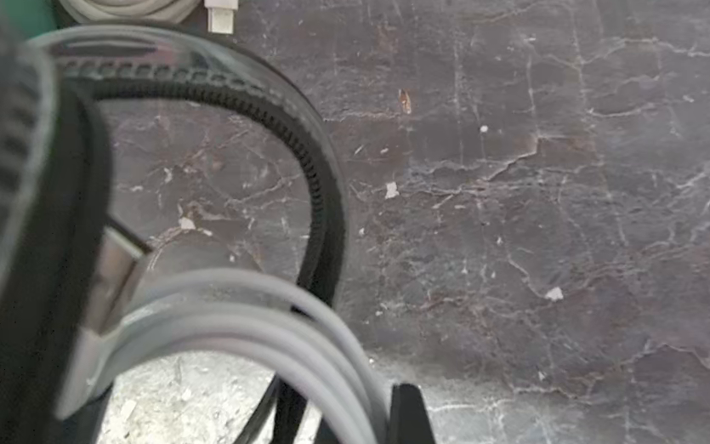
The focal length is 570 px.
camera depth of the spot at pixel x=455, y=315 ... 170mm.
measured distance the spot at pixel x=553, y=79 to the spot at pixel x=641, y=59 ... 25mm.
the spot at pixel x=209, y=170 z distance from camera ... 179mm.
